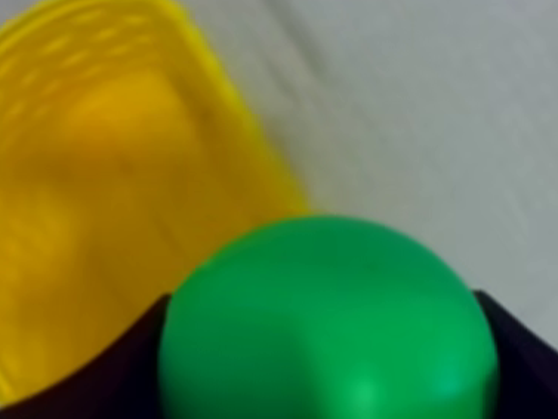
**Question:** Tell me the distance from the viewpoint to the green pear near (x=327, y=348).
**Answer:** about 9 centimeters

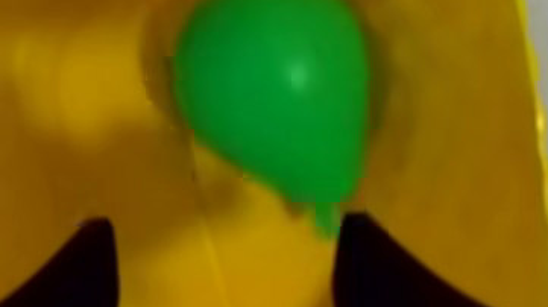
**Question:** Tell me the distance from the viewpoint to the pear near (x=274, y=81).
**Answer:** about 18 centimeters

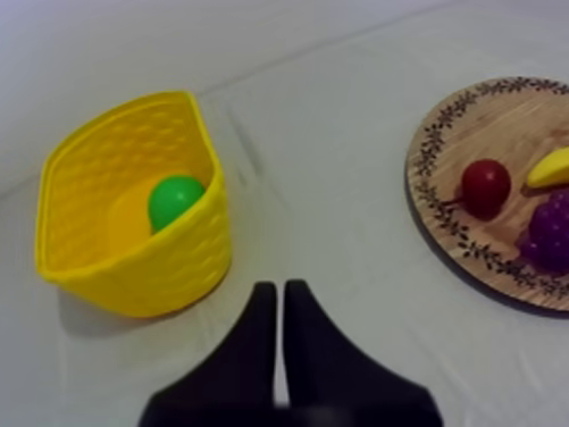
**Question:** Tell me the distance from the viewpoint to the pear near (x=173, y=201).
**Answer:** about 43 centimeters

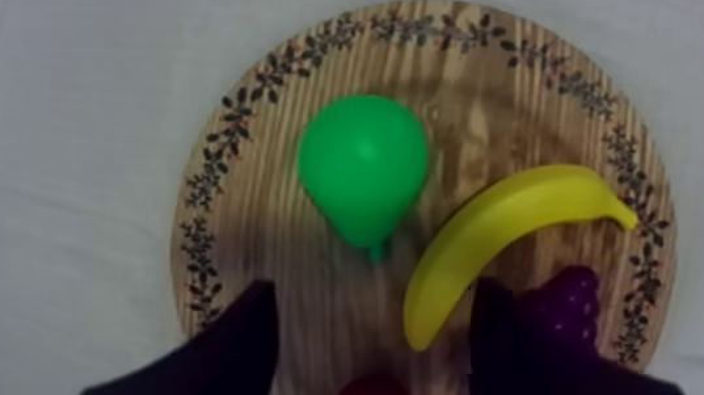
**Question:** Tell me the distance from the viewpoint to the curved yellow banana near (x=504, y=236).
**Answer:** about 27 centimeters

